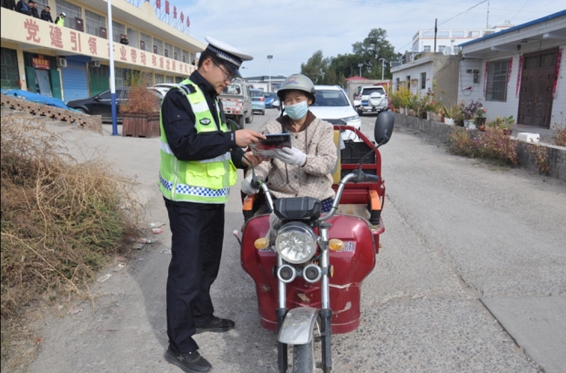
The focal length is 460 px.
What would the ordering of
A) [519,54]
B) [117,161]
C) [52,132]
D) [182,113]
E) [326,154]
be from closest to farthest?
1. [182,113]
2. [326,154]
3. [52,132]
4. [117,161]
5. [519,54]

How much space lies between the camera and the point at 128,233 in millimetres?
5121

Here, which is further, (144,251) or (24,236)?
(144,251)

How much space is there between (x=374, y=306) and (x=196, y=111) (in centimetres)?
214

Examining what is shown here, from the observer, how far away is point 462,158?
11.5 meters

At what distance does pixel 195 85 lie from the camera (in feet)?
9.47

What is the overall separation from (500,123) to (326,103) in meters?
4.40

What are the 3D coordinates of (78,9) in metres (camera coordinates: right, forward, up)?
(-11.25, 25.41, 9.77)

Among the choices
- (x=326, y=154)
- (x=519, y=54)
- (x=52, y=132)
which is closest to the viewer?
(x=326, y=154)

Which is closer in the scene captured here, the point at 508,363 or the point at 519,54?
the point at 508,363

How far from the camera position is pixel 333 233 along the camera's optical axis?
9.53 feet

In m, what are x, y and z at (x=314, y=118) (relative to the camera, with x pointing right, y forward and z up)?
(0.24, 3.54, 0.52)

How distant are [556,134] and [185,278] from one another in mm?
8954

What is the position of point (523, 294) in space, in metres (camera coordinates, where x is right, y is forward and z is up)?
(2.03, 3.89, -0.91)

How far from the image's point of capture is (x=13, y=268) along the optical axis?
3.57m

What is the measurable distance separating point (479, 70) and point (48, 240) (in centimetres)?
2263

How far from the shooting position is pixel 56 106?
14203 millimetres

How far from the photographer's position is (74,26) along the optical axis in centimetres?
2467

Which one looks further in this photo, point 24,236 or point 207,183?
point 24,236

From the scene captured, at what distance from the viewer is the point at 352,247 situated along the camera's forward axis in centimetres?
288

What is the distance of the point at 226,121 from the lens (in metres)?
3.29

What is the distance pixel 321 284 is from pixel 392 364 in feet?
2.95

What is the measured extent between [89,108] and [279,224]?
17.1m
